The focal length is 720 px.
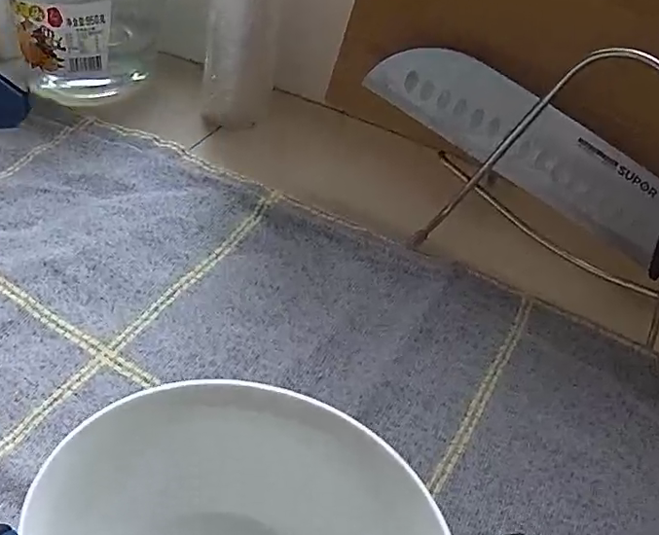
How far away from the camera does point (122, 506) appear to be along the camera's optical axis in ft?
0.609

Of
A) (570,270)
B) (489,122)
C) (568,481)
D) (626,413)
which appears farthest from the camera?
(570,270)

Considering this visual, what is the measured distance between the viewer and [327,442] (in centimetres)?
19.9

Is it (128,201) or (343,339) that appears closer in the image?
(343,339)

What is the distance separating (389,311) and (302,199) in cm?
9.8

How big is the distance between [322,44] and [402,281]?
202 mm

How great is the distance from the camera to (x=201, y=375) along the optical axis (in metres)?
0.312

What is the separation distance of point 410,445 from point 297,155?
0.742 ft

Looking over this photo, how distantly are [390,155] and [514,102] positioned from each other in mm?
131

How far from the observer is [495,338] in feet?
1.183

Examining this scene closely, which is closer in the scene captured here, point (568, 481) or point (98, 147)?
point (568, 481)

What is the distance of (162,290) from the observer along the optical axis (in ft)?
1.148

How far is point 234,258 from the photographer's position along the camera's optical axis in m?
0.375

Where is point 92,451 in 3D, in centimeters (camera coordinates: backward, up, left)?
(-17.8, -4.7, 6.1)

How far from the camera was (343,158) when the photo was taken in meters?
0.469

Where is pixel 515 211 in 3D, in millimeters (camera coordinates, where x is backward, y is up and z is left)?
(-444, 36, -115)

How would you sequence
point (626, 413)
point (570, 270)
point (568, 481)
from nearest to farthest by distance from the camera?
point (568, 481) → point (626, 413) → point (570, 270)

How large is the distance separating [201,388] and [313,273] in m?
0.184

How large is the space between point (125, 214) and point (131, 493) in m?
0.222

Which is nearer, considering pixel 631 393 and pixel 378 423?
pixel 378 423

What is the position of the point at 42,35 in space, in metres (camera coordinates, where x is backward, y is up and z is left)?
(-0.446, 0.160, 0.186)

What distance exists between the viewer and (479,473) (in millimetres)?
295

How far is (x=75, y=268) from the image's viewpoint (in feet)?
1.141
